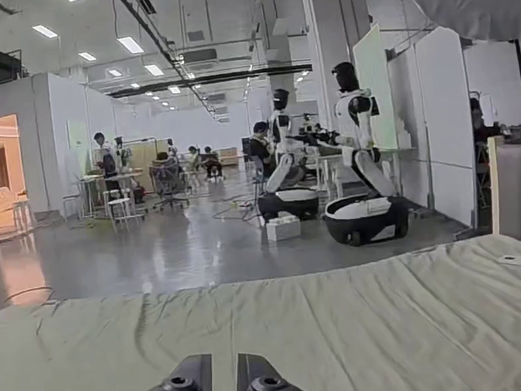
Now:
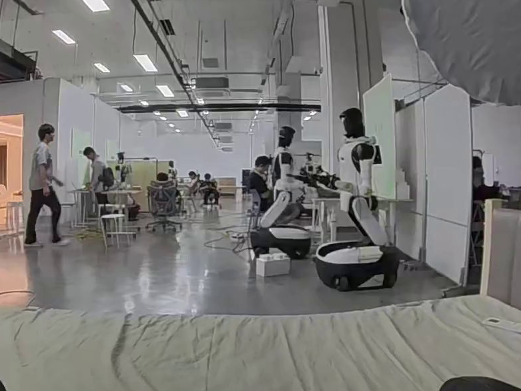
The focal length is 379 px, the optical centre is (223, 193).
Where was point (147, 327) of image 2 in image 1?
[166, 304]
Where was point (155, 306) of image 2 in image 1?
[172, 283]
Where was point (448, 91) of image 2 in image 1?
[438, 35]
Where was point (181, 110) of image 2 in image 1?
[173, 87]
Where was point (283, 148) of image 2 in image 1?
[280, 111]
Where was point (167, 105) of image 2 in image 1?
[158, 84]
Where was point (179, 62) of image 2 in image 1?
[164, 39]
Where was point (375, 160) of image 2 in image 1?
[373, 111]
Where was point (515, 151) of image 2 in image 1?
[512, 89]
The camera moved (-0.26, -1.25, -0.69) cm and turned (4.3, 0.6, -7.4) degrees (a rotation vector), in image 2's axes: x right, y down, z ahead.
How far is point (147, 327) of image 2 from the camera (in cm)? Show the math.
Same point in image 1: (166, 304)
Lens distortion: too large to triangulate
Depth by eye ~ 113.6 cm
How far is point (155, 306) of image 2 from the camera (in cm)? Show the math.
Same point in image 1: (172, 283)
Lens distortion: small
Without the rotation = (172, 283) rotated by (-4.3, -0.6, 7.4) degrees = (154, 306)
Parallax in x = 154 - 155 = -1 px, too small to triangulate
Depth by eye ~ 284.3 cm
